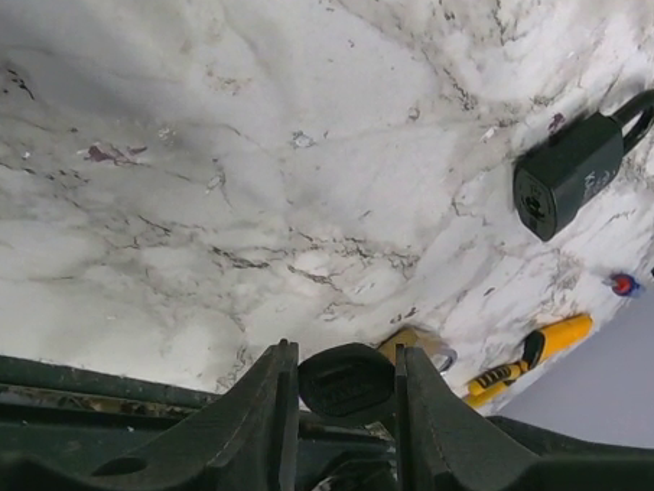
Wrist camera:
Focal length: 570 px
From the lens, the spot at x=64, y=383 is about 21.5 centimeters away.
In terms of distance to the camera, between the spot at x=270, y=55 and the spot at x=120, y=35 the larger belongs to the spot at x=270, y=55.
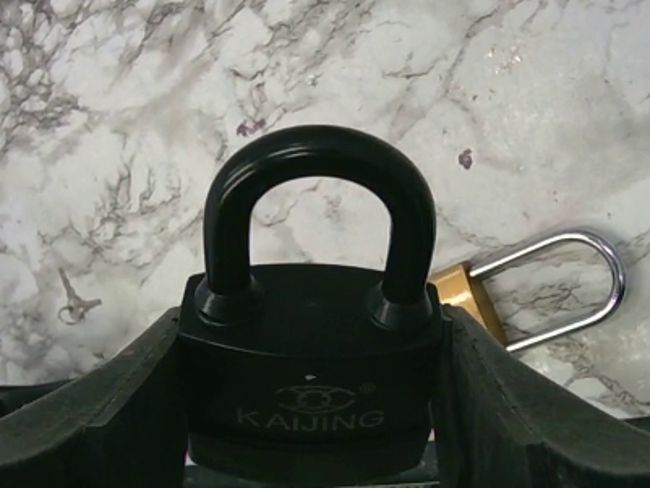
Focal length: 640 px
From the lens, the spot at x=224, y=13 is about 39.3 centimeters away.
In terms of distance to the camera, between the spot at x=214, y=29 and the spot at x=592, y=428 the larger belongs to the spot at x=214, y=29.
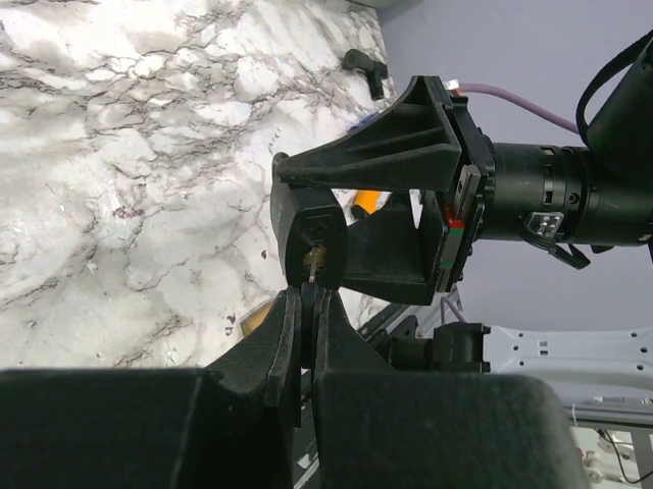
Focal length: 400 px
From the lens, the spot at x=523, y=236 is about 21.8 centimeters away.
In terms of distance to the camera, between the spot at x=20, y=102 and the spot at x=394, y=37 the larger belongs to the spot at x=394, y=37.
